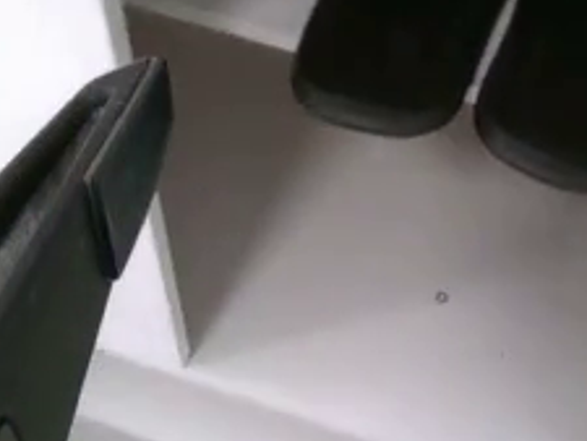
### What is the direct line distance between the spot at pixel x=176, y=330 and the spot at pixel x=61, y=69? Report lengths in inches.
Somewhere around 10.2 inches.

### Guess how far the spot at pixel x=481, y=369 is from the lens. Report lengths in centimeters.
Roughly 54.6 centimeters.

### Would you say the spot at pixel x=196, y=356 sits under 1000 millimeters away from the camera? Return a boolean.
true

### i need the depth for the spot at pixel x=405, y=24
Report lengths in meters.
It's 0.363 meters away.

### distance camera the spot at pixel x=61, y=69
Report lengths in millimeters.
310 millimeters, roughly.

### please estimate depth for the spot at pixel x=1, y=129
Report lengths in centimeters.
Roughly 35.6 centimeters.

